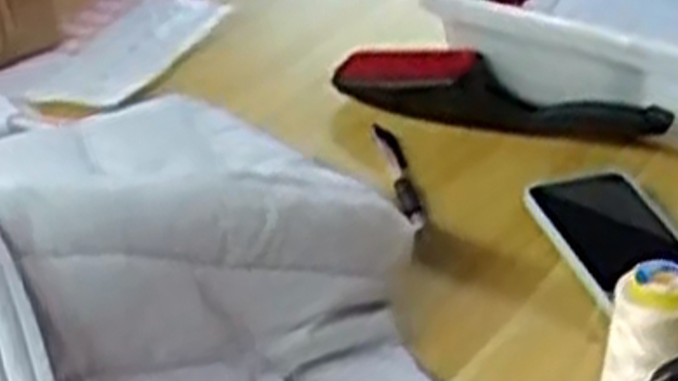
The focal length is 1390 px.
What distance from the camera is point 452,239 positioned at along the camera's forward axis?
865mm

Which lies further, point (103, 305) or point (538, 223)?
point (538, 223)

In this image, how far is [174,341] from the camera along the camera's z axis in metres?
0.66

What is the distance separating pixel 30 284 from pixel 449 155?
420mm

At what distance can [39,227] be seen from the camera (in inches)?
23.92

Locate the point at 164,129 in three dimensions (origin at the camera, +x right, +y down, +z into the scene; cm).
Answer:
(-11.1, -3.9, 88.2)

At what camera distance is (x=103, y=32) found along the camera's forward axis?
3.534 feet

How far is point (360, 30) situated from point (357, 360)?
0.43 m

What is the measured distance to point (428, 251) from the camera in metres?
0.85

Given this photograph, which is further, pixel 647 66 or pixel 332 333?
pixel 647 66

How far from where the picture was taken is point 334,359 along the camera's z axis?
742 millimetres

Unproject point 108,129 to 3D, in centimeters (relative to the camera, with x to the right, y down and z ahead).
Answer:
(-14.6, -3.9, 88.3)

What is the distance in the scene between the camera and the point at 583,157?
0.93 m

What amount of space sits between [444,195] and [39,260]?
0.36 metres

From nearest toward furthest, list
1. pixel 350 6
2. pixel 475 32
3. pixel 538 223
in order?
pixel 538 223 < pixel 475 32 < pixel 350 6

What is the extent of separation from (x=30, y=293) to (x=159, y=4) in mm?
563

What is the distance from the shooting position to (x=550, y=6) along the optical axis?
3.397ft

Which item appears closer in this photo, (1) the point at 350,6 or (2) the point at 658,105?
(2) the point at 658,105

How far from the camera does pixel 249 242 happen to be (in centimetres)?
68.6

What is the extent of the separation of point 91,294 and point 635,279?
0.25 meters

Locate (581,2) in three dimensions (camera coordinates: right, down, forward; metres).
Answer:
(0.183, -0.142, 1.037)

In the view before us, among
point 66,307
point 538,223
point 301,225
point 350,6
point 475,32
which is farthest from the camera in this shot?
point 350,6

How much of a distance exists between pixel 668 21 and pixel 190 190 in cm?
46.9
